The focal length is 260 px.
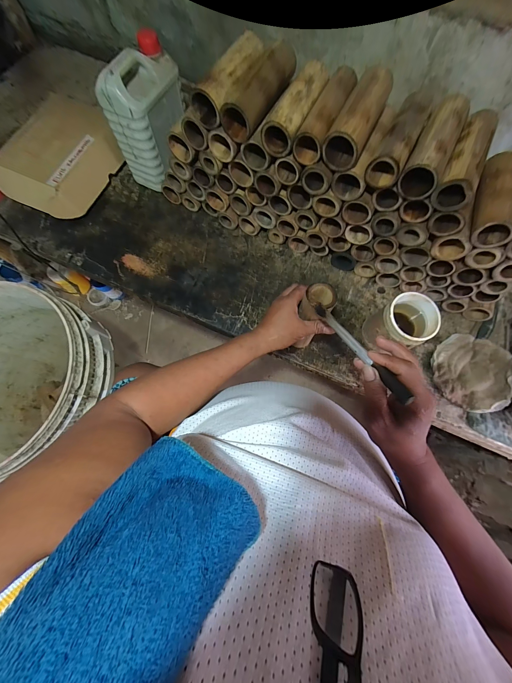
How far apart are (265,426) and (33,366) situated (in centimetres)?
93.2

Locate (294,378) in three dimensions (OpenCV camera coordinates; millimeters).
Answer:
(161, 153, 1080)

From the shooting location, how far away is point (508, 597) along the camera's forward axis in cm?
26.2

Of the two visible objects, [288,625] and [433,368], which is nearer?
[288,625]

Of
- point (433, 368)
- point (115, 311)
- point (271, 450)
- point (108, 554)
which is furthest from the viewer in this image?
point (115, 311)

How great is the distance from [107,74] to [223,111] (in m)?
0.252

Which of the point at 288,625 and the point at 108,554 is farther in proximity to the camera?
the point at 288,625

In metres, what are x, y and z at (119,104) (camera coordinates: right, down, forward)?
(-0.263, -0.457, 0.501)

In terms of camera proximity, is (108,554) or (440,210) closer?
(108,554)

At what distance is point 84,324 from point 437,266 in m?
0.784

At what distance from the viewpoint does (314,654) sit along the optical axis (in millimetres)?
153

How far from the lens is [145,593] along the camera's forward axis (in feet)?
0.435

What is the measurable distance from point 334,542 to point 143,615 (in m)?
0.160

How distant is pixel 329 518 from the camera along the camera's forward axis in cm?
24.0

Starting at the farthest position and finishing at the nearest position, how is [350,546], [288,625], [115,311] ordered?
1. [115,311]
2. [350,546]
3. [288,625]

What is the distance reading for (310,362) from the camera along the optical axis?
0.567 metres

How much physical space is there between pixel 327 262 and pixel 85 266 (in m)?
0.597

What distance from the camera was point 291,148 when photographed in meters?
0.424

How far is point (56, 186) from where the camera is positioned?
0.592m

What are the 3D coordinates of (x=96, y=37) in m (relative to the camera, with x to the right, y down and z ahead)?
(-0.510, -0.967, 0.827)

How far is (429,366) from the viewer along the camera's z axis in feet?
1.877

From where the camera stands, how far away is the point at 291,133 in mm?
406

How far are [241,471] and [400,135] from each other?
20.35 inches
